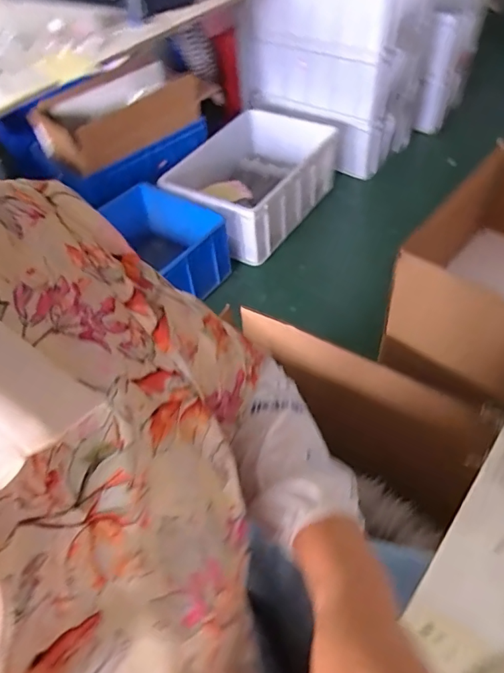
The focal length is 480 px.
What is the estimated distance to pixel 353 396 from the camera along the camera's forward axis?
0.882m

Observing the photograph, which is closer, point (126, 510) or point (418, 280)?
point (126, 510)

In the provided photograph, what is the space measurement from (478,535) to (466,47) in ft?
7.750

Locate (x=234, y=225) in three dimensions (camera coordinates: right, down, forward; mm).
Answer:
(-59, -372, 1612)

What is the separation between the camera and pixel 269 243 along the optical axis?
171.6 cm

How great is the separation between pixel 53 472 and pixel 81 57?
4.750 feet

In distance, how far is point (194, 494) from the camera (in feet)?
0.862

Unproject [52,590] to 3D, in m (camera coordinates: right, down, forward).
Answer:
(-0.080, 0.102, 0.193)

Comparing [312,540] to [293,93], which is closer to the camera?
[312,540]

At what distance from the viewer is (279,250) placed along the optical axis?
177.4cm

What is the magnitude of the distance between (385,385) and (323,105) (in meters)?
1.454

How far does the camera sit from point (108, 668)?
195 millimetres

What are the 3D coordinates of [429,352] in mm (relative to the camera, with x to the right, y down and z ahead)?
(316, 28, 855)

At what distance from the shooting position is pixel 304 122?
1.920m

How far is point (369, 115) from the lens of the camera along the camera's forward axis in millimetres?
1832

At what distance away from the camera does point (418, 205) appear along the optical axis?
1760mm

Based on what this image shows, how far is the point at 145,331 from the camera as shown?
0.267m

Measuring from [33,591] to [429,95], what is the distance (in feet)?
7.889

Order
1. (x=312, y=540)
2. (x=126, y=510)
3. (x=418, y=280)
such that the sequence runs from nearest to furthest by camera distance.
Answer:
(x=126, y=510) → (x=312, y=540) → (x=418, y=280)

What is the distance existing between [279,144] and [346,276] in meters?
0.757

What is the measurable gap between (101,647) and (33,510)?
6.3 centimetres

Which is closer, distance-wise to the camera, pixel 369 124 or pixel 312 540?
pixel 312 540

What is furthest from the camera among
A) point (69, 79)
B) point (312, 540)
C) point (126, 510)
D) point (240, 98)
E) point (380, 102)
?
point (240, 98)
